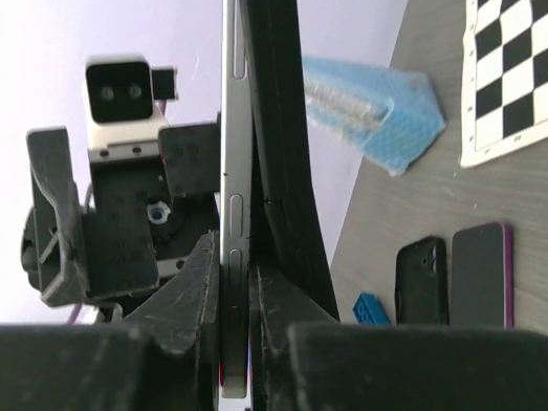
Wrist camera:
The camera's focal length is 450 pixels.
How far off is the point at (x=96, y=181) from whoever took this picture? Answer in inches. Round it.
Roughly 11 inches.

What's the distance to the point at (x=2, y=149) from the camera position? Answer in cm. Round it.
Roughly 68 centimetres.

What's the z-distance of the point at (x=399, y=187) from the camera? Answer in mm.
Roughly 628 millimetres.

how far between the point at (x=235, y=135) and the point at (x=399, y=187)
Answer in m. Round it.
Roughly 0.55 metres.

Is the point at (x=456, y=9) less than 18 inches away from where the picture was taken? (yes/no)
No.

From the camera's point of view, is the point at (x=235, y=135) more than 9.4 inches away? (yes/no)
No.

